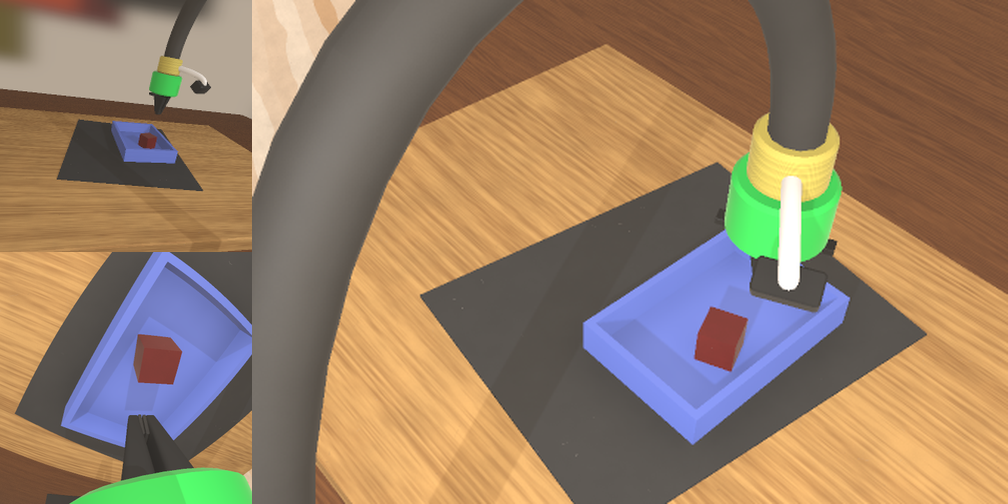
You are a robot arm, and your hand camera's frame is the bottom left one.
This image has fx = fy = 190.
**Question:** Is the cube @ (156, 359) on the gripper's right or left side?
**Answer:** Right

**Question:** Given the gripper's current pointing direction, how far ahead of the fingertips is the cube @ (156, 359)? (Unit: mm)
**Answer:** 59 mm

